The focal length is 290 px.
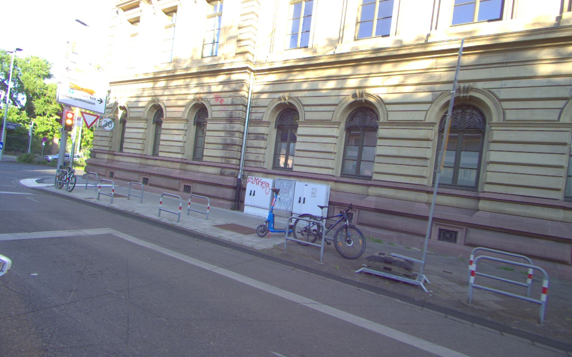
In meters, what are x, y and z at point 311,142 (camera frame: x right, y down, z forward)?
(0.86, -1.53, 10.66)

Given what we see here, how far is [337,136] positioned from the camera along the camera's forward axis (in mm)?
10157

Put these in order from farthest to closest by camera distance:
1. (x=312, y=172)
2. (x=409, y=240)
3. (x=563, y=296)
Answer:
(x=312, y=172) > (x=409, y=240) > (x=563, y=296)

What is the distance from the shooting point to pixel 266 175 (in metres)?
11.9

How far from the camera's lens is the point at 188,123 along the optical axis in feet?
45.2

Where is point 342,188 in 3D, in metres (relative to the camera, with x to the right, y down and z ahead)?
(1.92, 0.05, 10.27)

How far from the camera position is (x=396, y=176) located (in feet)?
29.7

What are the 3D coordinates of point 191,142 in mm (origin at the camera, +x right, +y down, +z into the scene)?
(-4540, -2033, 13961)

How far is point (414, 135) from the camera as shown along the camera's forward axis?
8.84 meters

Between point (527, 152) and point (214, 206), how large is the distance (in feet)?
33.9

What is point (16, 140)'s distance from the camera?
3922cm

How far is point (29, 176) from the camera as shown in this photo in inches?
676

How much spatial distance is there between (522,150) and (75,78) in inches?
664

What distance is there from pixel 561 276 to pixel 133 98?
18.5 metres

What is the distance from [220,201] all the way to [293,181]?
11.7 ft

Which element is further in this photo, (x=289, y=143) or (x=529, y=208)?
(x=289, y=143)

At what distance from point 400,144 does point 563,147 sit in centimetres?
375

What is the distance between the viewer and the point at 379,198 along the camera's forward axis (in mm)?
9269

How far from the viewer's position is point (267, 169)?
12.0 meters

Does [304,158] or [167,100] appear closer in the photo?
[304,158]

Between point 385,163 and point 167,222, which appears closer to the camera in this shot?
point 167,222

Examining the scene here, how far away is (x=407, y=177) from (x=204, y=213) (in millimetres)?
6773

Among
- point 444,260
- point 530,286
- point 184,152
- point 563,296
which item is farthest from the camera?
point 184,152
